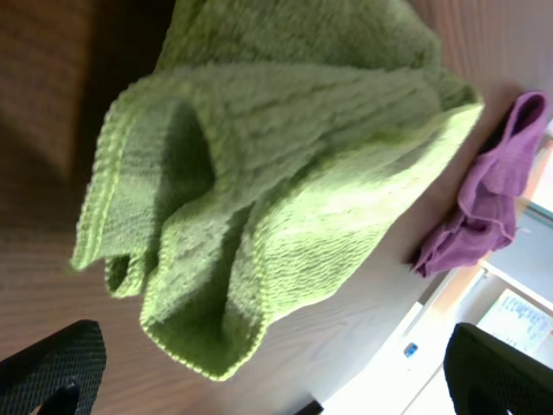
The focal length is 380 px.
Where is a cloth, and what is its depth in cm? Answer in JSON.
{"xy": [477, 232], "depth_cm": 52.8}
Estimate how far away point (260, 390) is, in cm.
35.1
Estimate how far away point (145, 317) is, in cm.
10.8
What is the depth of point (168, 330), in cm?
11.5
